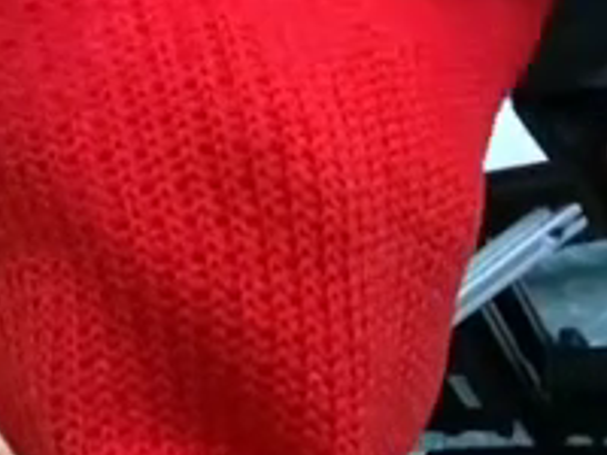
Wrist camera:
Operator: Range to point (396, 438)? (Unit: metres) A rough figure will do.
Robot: 0.08 metres
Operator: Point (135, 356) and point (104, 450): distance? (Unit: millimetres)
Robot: 8 millimetres
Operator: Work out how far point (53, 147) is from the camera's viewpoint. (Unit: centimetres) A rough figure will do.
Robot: 8 centimetres
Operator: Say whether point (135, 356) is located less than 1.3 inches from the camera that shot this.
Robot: no
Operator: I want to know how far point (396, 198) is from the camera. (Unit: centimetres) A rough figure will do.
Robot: 8 centimetres
